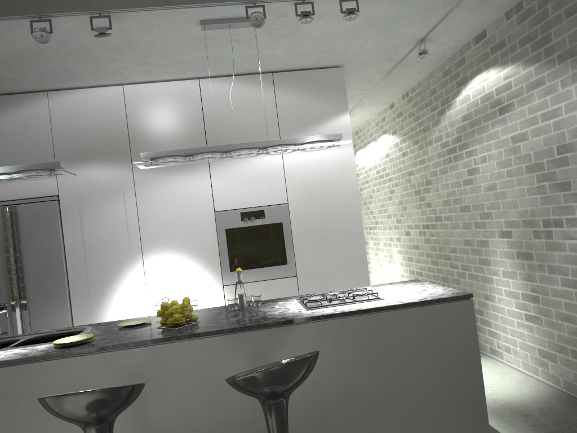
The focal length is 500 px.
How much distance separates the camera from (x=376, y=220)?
26.8ft

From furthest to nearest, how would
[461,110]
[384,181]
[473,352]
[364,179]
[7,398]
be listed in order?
[364,179]
[384,181]
[461,110]
[473,352]
[7,398]

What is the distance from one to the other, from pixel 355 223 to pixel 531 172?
1.62 meters

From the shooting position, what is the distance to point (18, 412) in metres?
2.65

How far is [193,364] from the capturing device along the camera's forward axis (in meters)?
2.77

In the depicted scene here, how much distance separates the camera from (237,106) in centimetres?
474

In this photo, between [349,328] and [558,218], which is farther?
[558,218]

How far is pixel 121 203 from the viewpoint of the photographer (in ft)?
15.1

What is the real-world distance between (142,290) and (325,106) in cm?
245

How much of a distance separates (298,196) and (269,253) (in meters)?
0.62

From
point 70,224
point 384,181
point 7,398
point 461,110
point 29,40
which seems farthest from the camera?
point 384,181

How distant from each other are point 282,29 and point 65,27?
5.03 feet

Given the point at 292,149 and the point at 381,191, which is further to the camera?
the point at 381,191

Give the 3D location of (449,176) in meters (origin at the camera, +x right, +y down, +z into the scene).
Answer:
(1.72, -0.43, 5.34)

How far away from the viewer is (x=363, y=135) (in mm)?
8355

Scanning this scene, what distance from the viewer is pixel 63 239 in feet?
14.9

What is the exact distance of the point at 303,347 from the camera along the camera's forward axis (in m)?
2.84

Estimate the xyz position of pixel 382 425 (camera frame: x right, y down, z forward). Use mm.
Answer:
(544, 1207, 2880)

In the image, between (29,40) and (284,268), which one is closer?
(29,40)

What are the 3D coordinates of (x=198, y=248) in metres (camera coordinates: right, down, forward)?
(-0.84, 0.30, 4.66)

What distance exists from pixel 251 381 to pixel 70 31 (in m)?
2.68

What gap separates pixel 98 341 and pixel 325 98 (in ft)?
10.1

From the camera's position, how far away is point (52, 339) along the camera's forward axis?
3345 mm
